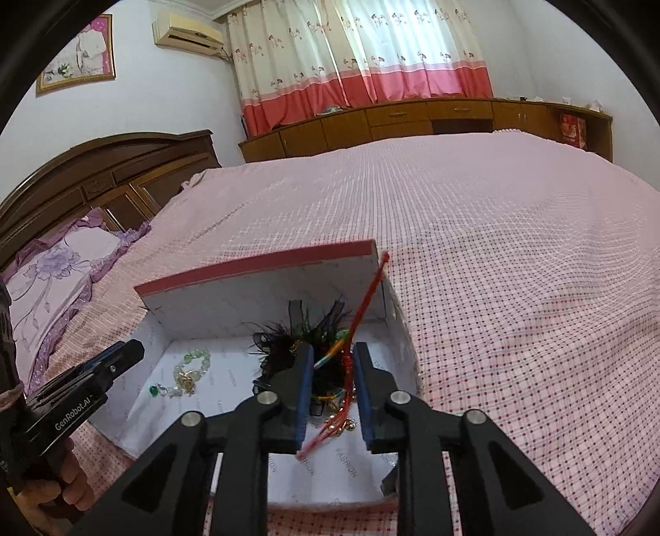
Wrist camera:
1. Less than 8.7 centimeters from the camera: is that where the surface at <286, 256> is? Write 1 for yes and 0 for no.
0
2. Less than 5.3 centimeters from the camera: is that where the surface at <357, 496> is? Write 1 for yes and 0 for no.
0
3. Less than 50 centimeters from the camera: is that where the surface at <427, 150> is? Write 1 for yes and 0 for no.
0
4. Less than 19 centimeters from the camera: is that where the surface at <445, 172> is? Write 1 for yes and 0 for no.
0
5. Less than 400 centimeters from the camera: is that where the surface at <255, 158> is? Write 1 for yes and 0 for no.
1
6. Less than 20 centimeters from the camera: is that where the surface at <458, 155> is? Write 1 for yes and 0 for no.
0
